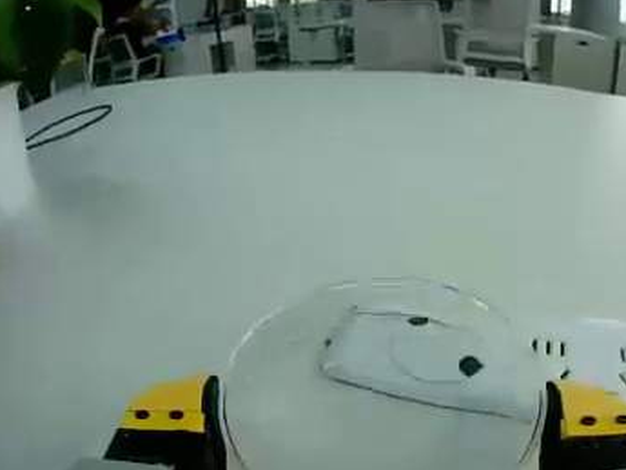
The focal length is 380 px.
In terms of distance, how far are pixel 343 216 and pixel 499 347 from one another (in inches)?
5.24

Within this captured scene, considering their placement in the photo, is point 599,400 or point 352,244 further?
point 352,244

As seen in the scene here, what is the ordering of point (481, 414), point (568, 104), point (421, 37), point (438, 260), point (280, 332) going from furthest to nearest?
point (421, 37)
point (568, 104)
point (438, 260)
point (280, 332)
point (481, 414)

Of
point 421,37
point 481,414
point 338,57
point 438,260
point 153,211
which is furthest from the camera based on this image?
point 338,57

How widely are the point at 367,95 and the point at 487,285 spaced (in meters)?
0.403

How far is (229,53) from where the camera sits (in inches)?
152.21

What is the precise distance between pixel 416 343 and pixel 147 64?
4476mm

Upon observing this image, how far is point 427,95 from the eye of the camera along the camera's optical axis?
484mm

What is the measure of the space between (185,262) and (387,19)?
221.8 cm

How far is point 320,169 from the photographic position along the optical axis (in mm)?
312

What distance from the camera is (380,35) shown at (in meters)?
2.023

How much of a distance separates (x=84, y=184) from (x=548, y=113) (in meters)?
0.546

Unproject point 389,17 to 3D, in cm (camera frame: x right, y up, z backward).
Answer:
(40.5, 128.0, -196.6)

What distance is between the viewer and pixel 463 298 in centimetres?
17.0

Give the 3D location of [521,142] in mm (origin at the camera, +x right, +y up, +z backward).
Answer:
(194, 86, -315)

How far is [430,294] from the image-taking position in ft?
0.578

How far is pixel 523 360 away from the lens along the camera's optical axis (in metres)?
0.133

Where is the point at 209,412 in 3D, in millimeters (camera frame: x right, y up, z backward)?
(-27, -44, -85)

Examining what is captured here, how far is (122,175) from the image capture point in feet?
1.205

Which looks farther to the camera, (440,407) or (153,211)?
(153,211)

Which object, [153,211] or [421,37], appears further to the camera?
[421,37]

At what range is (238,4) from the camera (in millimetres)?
4452

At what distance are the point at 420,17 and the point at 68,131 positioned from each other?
6.579 feet
